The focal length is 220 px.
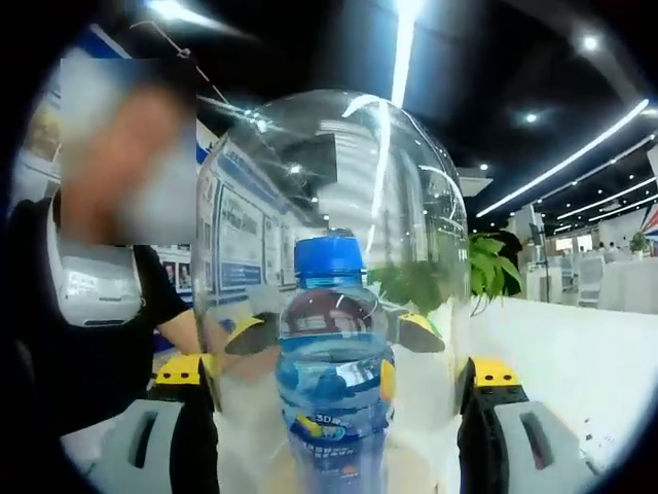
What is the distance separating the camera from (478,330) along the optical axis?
1.836 feet

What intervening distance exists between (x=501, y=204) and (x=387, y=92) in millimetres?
3724

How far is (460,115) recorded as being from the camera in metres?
2.01

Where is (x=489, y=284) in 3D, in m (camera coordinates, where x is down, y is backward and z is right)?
(0.067, -0.376, 0.320)

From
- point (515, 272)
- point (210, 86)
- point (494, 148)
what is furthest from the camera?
point (494, 148)

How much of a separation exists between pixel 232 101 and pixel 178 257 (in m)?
1.84

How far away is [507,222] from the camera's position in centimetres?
362.0

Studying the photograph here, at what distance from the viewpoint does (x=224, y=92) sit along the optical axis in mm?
1689

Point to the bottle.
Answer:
[335, 361]

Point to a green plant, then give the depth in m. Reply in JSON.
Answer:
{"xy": [487, 268], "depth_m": 0.374}

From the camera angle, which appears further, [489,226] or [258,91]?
[489,226]

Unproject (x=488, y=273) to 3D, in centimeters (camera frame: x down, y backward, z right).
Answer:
(4.2, -37.3, 31.2)

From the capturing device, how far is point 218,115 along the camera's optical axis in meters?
1.88

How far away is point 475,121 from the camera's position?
79.67 inches

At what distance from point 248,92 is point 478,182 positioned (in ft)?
12.40

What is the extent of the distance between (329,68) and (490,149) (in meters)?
2.56

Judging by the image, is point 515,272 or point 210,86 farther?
point 210,86

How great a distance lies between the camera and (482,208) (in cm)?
410.5

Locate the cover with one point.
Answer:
[329,237]

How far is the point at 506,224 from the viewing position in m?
3.66
